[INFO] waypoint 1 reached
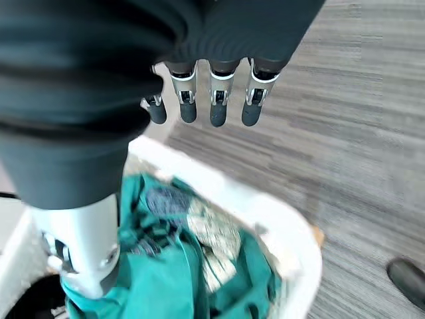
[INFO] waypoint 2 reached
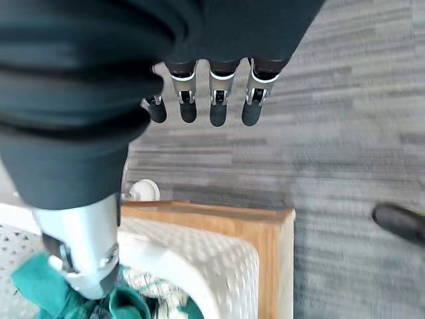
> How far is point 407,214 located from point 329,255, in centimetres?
18.6 centimetres.
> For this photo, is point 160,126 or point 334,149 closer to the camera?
Point 334,149.
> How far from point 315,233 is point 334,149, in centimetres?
21.4 centimetres.
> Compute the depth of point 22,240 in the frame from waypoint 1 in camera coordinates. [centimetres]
19.2 centimetres.
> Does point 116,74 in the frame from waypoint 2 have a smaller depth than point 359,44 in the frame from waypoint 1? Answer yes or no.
Yes.
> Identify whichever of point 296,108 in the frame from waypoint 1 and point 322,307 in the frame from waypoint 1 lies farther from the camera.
Point 296,108 in the frame from waypoint 1.
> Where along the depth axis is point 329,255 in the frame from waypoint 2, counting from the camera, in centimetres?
50.4 centimetres.
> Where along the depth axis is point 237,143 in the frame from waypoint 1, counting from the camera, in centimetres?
71.5 centimetres.
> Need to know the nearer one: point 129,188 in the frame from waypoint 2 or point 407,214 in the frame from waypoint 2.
Point 407,214 in the frame from waypoint 2.
